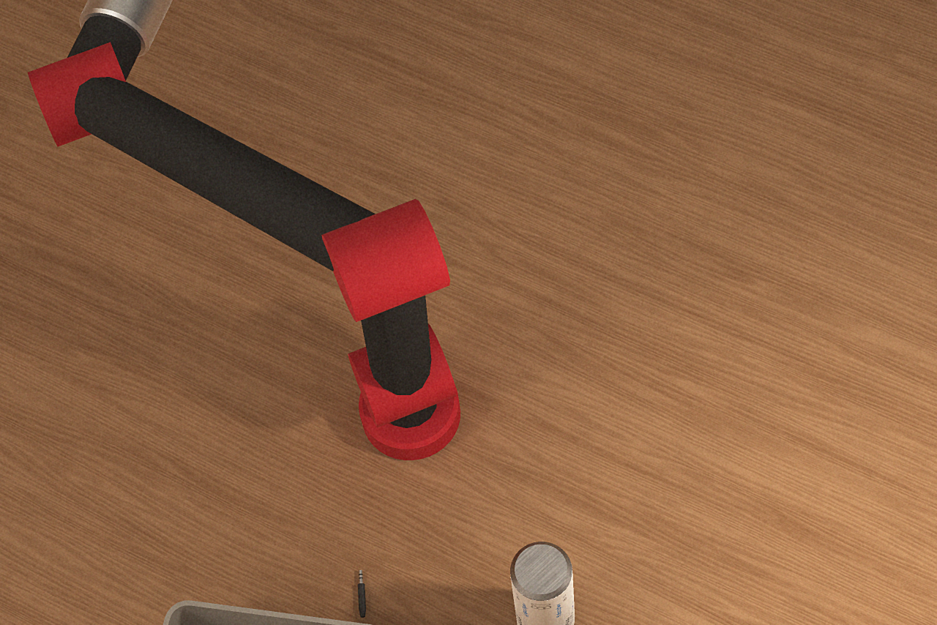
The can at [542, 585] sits 5.3 feet from the camera.
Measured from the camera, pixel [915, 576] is 5.7 feet away.
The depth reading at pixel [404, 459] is 5.9 feet.
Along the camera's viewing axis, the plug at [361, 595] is 5.7 feet out.
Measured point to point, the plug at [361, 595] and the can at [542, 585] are 0.7 feet apart.
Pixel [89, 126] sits 5.5 feet from the camera.
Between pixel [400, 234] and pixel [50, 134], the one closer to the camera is pixel [400, 234].
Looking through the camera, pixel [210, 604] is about 5.5 feet away.
